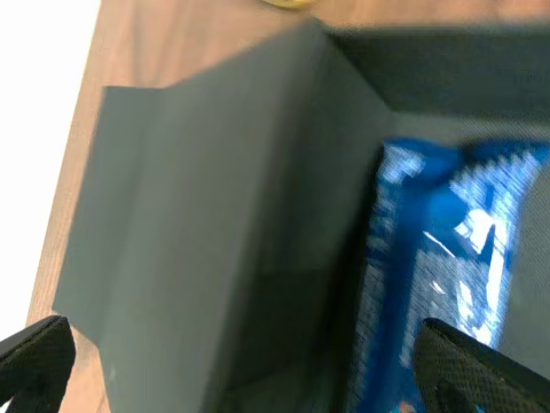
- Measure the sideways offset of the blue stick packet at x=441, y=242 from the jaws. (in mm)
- 71mm to the right
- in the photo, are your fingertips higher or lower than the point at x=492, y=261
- lower
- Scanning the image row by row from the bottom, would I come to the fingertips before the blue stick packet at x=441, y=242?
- yes
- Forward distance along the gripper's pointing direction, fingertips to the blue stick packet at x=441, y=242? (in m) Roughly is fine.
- roughly 0.04m
